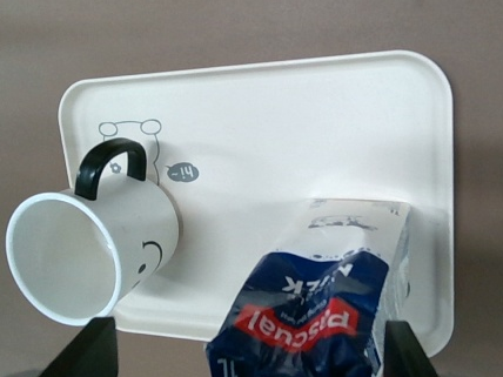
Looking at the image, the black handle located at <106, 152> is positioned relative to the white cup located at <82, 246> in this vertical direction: up.
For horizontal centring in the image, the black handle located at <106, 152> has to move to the right.
